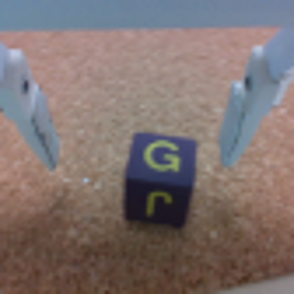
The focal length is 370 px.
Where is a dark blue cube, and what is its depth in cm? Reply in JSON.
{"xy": [162, 176], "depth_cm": 18.1}
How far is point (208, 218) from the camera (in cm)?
20.5
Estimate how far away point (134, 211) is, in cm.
19.6
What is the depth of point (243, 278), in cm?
18.2
